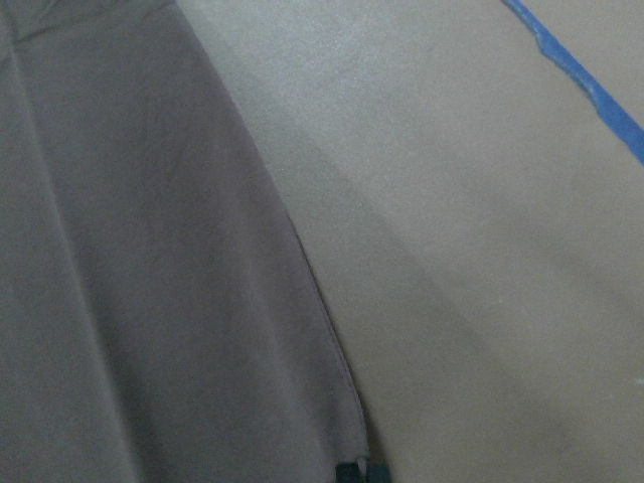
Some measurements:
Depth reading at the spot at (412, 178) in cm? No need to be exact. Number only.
22
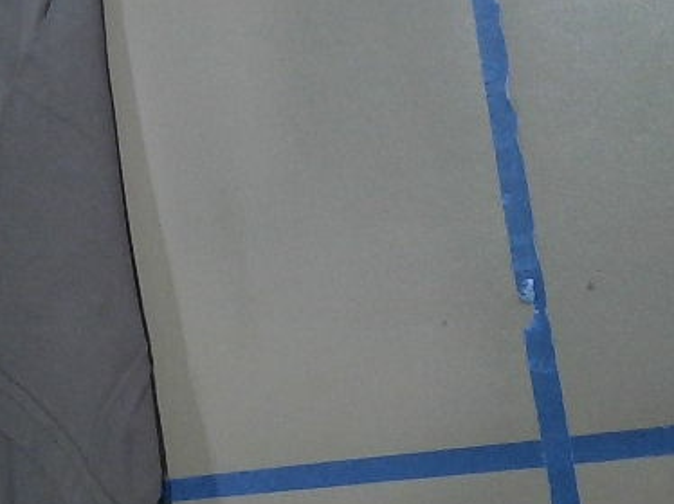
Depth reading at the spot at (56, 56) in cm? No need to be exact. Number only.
38
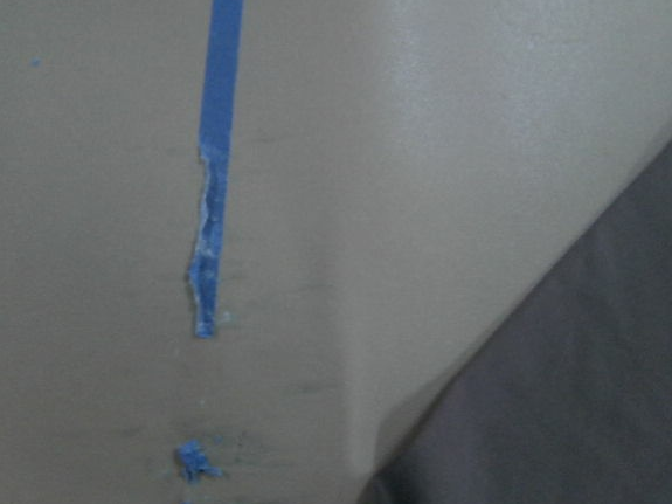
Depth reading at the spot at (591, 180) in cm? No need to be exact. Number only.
19
